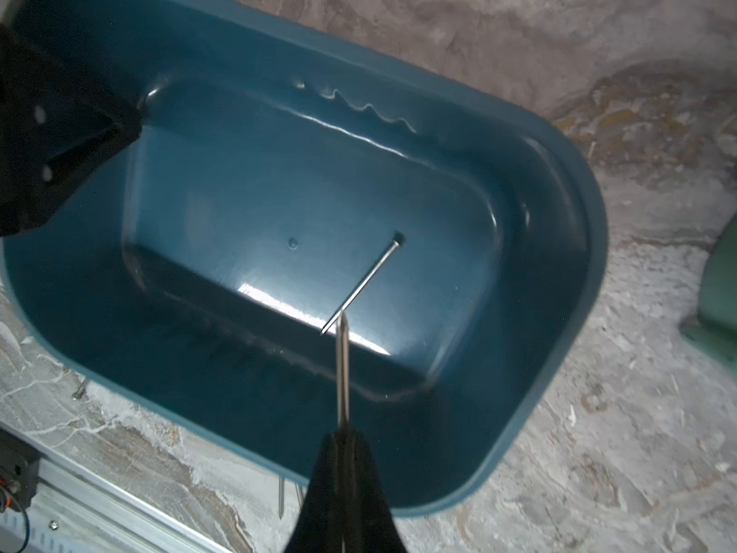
The extra depth of the point at (225, 508) over the point at (651, 310) is 3.0 inches.
From the viewpoint of this photo, the point at (292, 118) is 6.7 inches away.
The point at (154, 36) has a depth from the camera of 5.8 inches.
The point at (651, 310) and the point at (415, 133) are 5.9 inches apart.
From the viewpoint of this photo, the point at (415, 133) is 6.3 inches away.
